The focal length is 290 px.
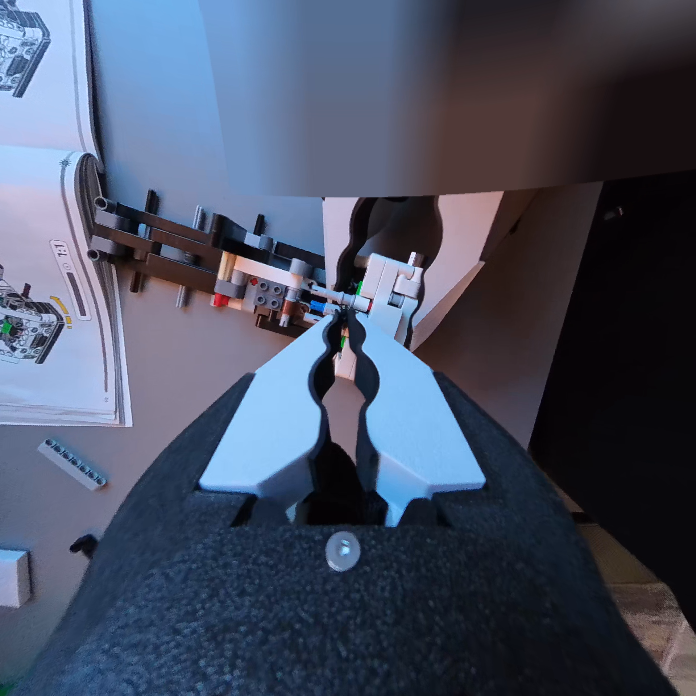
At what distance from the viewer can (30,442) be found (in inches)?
9.10

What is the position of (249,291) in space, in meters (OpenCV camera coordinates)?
(-0.060, -0.034, 0.178)

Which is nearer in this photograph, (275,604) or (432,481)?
(275,604)

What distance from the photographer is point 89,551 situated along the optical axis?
0.25 m

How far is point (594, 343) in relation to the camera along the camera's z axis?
21.9 centimetres

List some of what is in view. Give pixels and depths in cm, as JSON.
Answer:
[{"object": "open instruction booklet", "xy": [45, 264], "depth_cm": 19.2}]

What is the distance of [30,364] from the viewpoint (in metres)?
0.21

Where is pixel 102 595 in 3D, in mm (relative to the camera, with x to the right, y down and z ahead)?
(-40, 40, 47)

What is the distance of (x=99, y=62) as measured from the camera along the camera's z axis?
18.3cm

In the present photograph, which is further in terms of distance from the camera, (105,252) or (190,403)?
(190,403)

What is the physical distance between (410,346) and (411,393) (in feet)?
0.27

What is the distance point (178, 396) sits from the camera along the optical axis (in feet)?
0.75

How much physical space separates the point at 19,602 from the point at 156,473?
0.35 m

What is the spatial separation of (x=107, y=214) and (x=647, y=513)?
38.6 centimetres

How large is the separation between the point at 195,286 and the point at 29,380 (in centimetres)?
15.0

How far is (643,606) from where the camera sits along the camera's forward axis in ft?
4.15

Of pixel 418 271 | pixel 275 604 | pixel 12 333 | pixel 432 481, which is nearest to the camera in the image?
pixel 275 604

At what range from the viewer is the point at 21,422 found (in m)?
0.23
